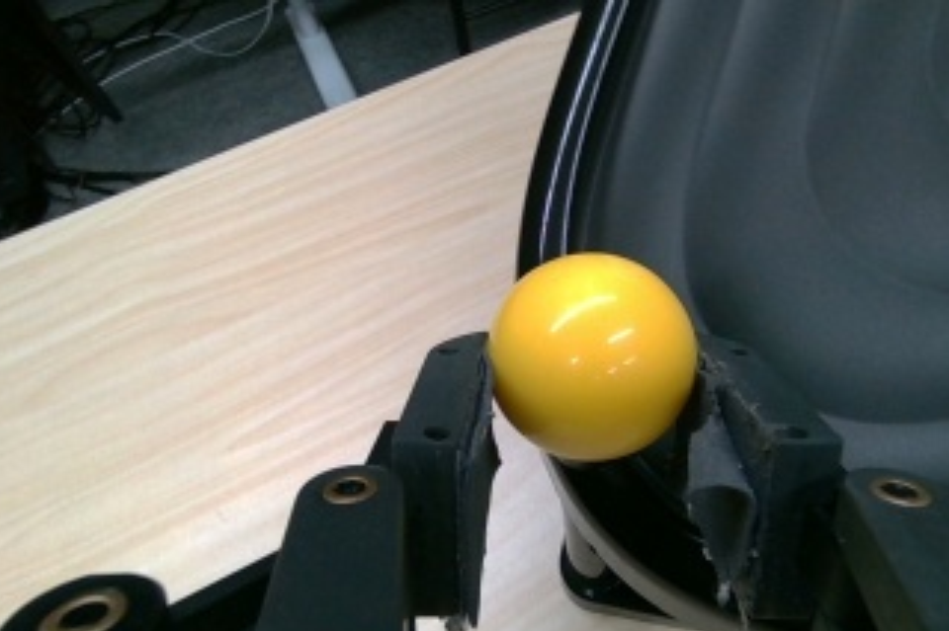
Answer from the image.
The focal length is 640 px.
The z-distance from the camera to the yellow ball knob is 89 millimetres.
The yellow ball knob is roughly 30 millimetres across.
